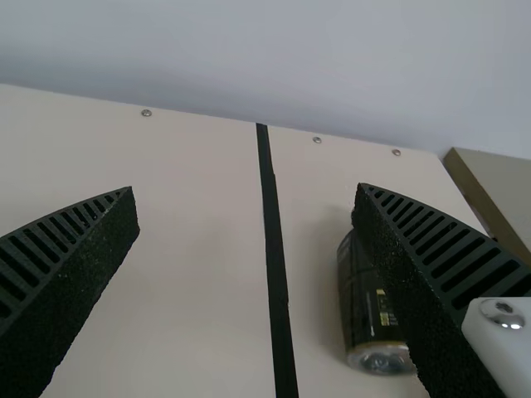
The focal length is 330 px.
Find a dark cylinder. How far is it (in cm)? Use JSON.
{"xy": [365, 307], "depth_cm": 25.8}
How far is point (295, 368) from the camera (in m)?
0.27
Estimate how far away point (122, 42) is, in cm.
45.5
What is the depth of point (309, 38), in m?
0.47
